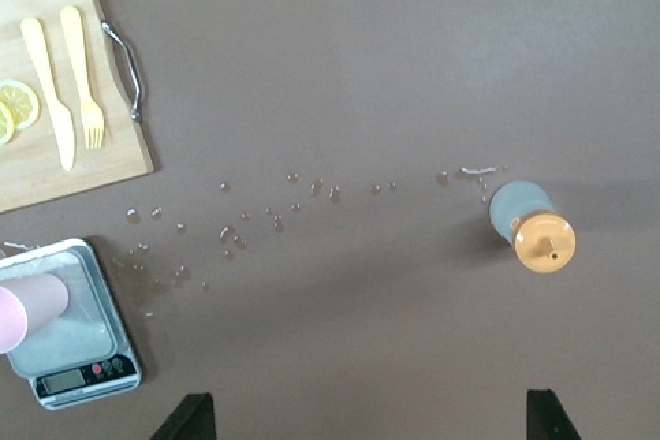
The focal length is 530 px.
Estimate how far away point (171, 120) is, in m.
0.625
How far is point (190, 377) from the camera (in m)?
0.684
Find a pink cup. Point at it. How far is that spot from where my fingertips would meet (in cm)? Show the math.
Where the fingertips would meet: pixel (372, 398), depth ≈ 16.4 cm
Pink cup: pixel (8, 309), depth ≈ 54.6 cm
Forward = object depth − fingertip depth = 54.6 − 16.4 = 38.2 cm
Right of the fingertips ≈ -40.5 cm
Down from the fingertips ≈ 4.8 cm
Distance = √(forward² + right² + down²) = √(38.2² + (-40.5)² + 4.8²) = 55.9 cm
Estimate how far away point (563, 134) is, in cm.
60.1
